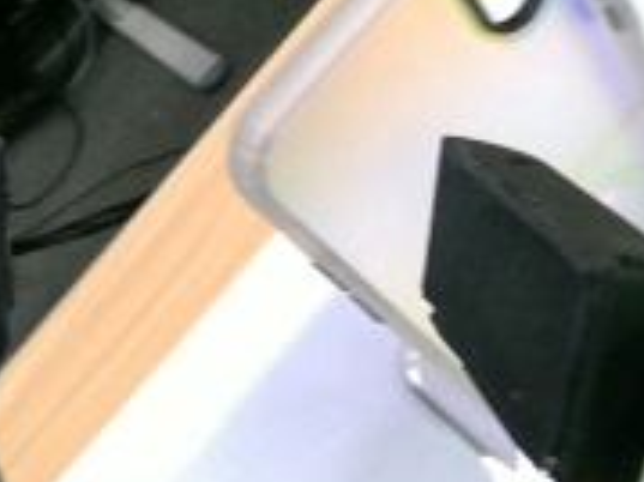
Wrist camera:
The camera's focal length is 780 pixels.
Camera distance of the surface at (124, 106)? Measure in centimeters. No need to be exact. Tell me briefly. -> The distance between the lens and the surface at (124, 106) is 148 cm.
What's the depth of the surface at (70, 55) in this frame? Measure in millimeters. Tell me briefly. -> In camera coordinates, the surface at (70, 55) has a depth of 1646 mm.
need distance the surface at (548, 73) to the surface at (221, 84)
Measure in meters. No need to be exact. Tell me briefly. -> The Euclidean distance from the surface at (548, 73) to the surface at (221, 84) measures 1.25 m.
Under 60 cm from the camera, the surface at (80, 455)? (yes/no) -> yes
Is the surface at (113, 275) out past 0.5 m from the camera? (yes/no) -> no
